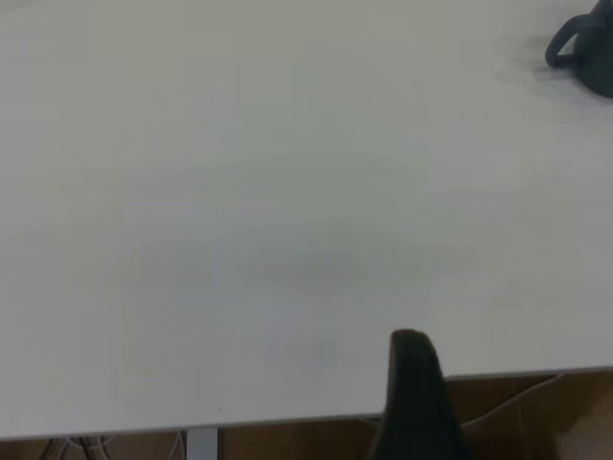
Quick check: how far is the surface at (537, 133) from the surface at (343, 338)?
around 272 millimeters
Kindly provide the distance between the surface at (336, 126) and the surface at (536, 196).
around 194 millimeters
how far away is the surface at (536, 196) from the camera in this shot
around 528 millimeters
Along the camera's depth axis, how much farther is the surface at (537, 133) than the surface at (343, 338)?
around 83 millimeters
